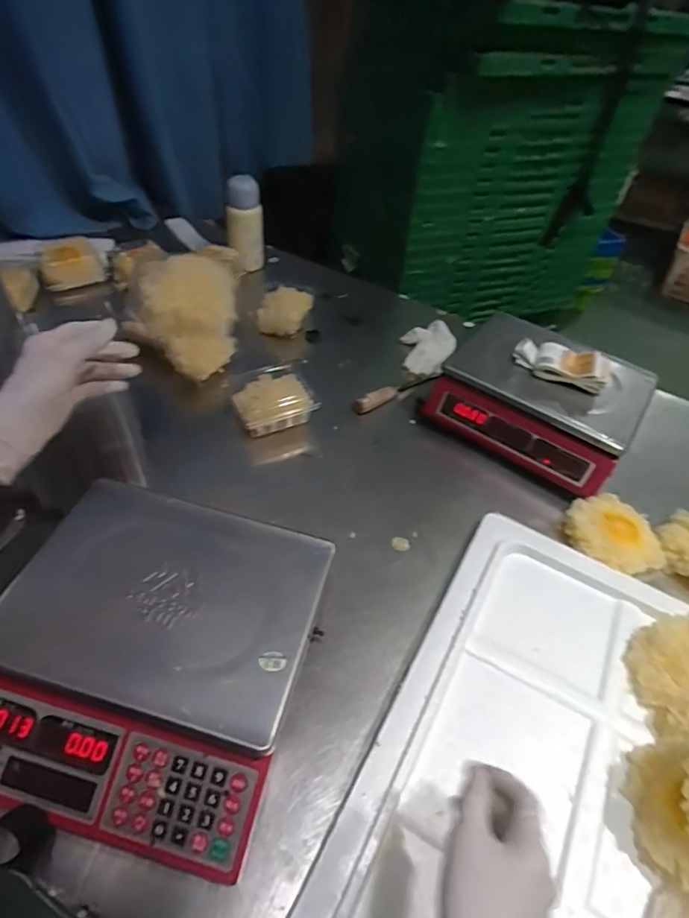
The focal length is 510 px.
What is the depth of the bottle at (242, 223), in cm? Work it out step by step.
Edges: (242, 174), (247, 272)
Real size across the view ≈ 21.7 cm
Size in the image = √((247 - 242)² + (272 - 174)²) = 98 px
Depth = focal length × real size / size in the image = 510 × 21.7 / 98 = 112.9 cm
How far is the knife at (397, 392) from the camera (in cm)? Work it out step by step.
Edges: (356, 414), (439, 372)
Real size across the view ≈ 16.5 cm
Size in the image = √((439 - 356)² + (414 - 372)²) = 93 px
Depth = focal length × real size / size in the image = 510 × 16.5 / 93 = 90.5 cm
